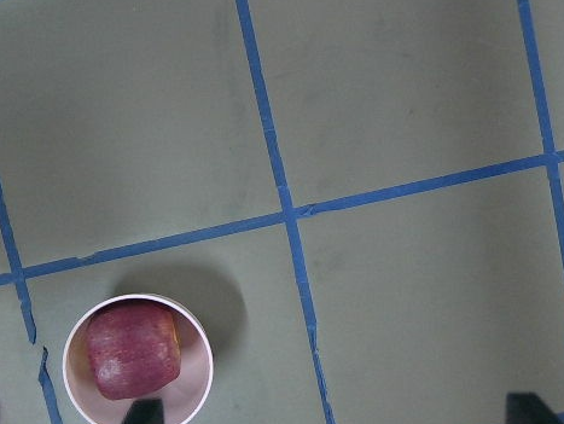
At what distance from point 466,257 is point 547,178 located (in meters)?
0.10

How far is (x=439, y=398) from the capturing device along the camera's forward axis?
0.51m

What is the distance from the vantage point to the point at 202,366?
18.95 inches

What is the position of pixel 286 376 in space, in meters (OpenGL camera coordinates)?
(0.004, -0.148, -0.508)

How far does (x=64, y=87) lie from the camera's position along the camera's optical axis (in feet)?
1.57

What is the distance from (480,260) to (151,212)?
29.3 cm

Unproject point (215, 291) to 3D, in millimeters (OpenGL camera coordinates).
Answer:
(-59, -71, -499)

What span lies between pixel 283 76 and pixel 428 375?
29.6 centimetres

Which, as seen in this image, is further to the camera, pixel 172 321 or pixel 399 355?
pixel 399 355

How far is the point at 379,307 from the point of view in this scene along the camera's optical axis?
1.642 ft

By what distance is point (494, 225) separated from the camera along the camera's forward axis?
49.3cm

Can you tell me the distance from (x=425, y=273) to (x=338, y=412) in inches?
5.88

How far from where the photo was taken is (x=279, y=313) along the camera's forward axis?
501mm

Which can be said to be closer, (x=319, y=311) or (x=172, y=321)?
(x=172, y=321)

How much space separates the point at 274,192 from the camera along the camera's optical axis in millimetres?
489

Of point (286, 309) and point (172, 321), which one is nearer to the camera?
point (172, 321)

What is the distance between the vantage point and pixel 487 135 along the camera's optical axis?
1.593ft

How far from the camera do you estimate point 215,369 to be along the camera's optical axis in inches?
19.96

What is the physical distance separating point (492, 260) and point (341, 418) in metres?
0.20

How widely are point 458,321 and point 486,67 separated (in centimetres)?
22.5

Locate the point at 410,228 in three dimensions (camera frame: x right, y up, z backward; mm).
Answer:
(113, -15, -493)
